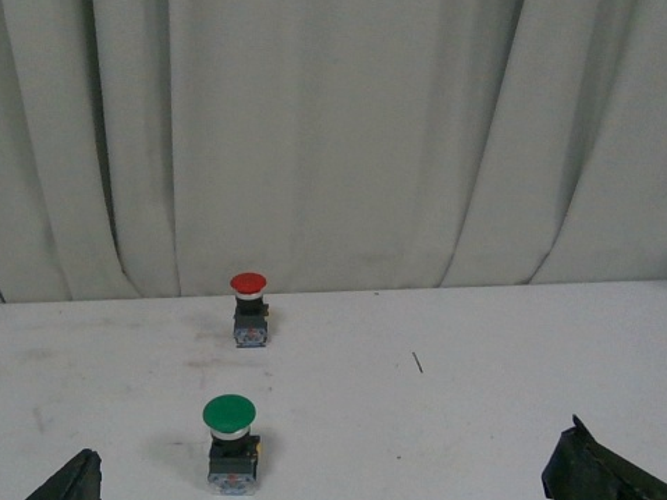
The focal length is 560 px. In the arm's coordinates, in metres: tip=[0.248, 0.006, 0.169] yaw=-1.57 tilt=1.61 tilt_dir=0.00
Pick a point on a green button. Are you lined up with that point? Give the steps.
Green button: at (227, 414)
Where the gripper would land, going straight down: below the picture
Offset right in the picture ≈ -0.037 m
Offset up in the picture ≈ 0.247 m
Picture right, in the arm's axes = (cos(yaw), sin(yaw)) = (cos(-1.57), sin(-1.57)) = (0.001, -1.000)
Picture up, in the arm's axes = (-sin(yaw), cos(yaw)) = (1.000, 0.001)
Move = offset right × picture right + offset up × picture up = -0.037 × (0.001, -1.000) + 0.247 × (1.000, 0.001) = (0.247, 0.037) m
Goal = tip + move = (0.248, 0.006) + (0.247, 0.037) = (0.495, 0.043) m
Distance to move = √(0.247² + 0.037²) = 0.250 m
Lined up (within 0.02 m)? 0.250 ≥ 0.02, so no
